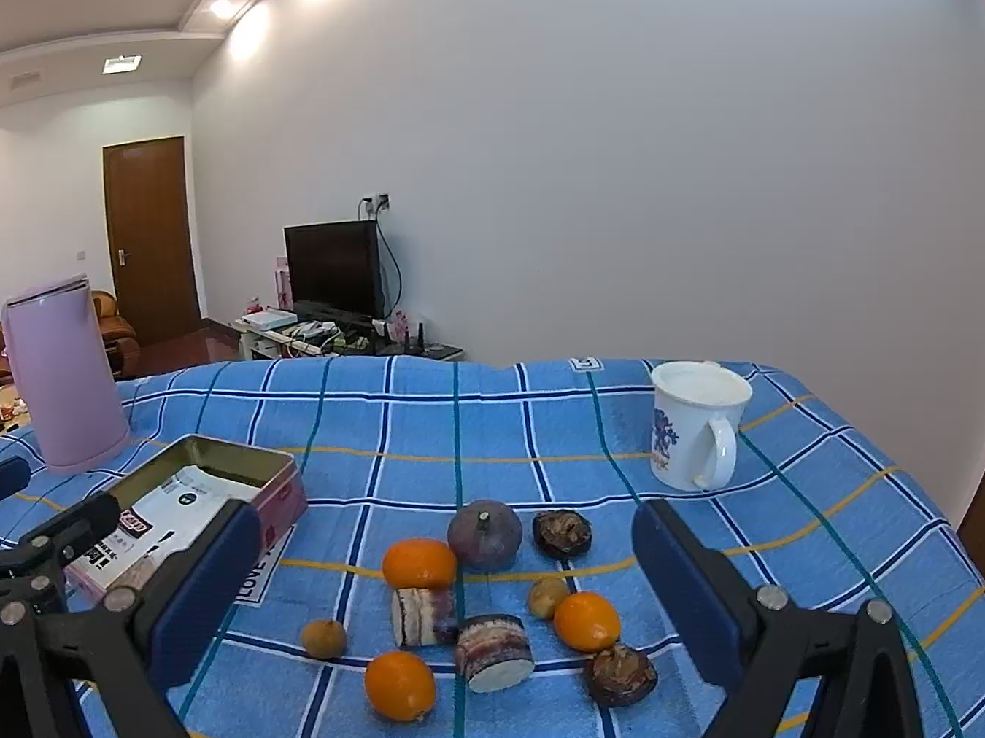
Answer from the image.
1. The arm must reach the purple round fruit seen at column 485, row 534, starting from the white mug; which direction across the image is that, left or right?
left
2. If a robot asked for the item further left, in the camera's view, chose wrongly, which did it take, the white mug or the purple round fruit seen at column 485, row 534?
the white mug
